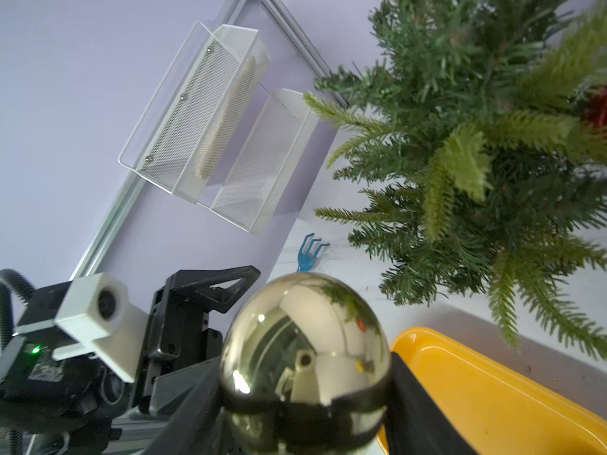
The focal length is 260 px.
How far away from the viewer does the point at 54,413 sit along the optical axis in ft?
0.720

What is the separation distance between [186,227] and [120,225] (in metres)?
0.130

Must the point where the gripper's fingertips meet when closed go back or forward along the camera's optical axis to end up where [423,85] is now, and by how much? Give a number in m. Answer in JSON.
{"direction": "forward", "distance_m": 0.055}

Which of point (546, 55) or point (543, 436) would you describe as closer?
point (546, 55)

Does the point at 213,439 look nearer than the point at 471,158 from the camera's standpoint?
Yes

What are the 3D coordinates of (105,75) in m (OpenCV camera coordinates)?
(-0.367, -0.262, 0.470)

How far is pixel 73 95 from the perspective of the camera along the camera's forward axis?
1.477 ft

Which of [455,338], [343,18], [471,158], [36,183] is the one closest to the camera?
[471,158]

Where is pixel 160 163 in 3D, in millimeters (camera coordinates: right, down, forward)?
(-298, -125, 533)

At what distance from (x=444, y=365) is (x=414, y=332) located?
0.067 metres

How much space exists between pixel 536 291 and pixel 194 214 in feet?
2.014

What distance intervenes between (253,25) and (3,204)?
592 millimetres

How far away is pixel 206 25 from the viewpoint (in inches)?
21.54

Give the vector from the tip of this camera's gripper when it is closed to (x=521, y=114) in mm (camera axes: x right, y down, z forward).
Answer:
(104, -100, 26)

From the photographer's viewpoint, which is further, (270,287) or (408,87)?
(408,87)

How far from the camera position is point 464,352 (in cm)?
34.8

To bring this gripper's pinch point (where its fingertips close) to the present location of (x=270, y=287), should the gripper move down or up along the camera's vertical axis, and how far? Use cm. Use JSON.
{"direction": "up", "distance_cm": 3.1}

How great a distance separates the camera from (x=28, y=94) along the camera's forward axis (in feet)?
1.375

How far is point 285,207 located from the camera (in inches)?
30.37

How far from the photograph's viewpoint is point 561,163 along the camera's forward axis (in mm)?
153

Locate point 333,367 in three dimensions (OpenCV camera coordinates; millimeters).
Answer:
(8, 33, 66)

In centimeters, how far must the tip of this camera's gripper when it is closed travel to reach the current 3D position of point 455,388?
38.1

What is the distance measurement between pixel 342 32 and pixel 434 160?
582 millimetres

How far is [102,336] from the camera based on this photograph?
169mm

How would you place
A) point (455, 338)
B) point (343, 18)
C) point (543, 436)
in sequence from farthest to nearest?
1. point (343, 18)
2. point (455, 338)
3. point (543, 436)

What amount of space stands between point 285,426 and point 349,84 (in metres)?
0.155

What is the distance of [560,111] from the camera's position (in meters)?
0.137
